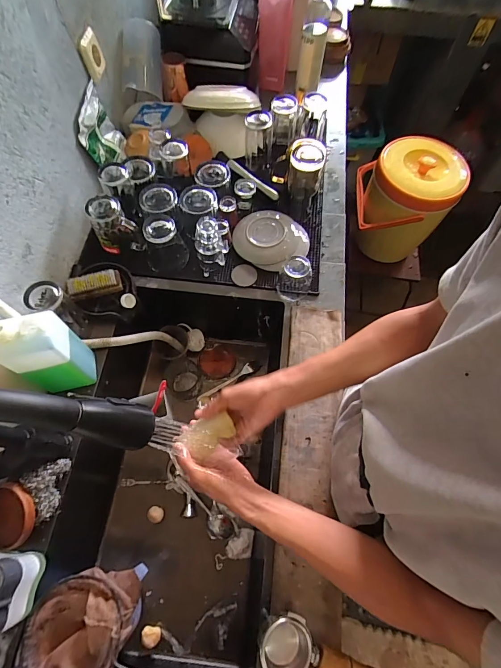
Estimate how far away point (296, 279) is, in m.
0.700
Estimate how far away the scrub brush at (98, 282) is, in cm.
71.5
